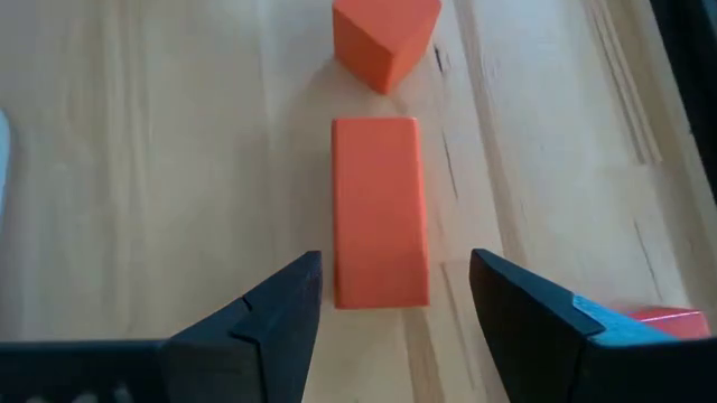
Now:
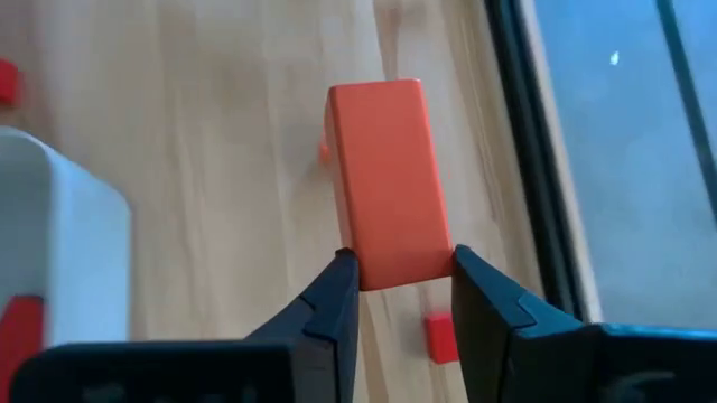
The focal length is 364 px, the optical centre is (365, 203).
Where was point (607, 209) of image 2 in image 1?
hidden
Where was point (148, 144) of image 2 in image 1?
[59, 34]
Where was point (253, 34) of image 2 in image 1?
out of view
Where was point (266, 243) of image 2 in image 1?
[244, 194]
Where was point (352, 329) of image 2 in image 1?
on the gripper
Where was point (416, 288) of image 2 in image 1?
hidden
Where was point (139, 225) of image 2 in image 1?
[31, 161]
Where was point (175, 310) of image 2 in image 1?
[79, 308]
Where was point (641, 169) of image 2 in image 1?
out of view
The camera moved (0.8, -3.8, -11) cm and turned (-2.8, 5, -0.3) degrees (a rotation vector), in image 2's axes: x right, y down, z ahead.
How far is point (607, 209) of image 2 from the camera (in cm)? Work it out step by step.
Match in image 1: hidden, so can't triangulate
Depth by eye ≈ 108.8 cm
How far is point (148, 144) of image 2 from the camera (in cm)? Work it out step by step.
Match in image 1: (59, 34)
Lens distortion: small
Without the rotation = (59, 34) rotated by (2.8, -5, 0.3) degrees = (-8, -6)
Shift in x = -8 - 148 = -156 px
Pixels from centre = -8 - 365 = -373 px
Depth = (focal length × move right - pixels from centre × move ahead) / shift = (364 × 0.8 - (-373) × (-11)) / (-156) = (291.2 - 4103) / (-156) = -3811.8 / (-156) = 24.4 cm
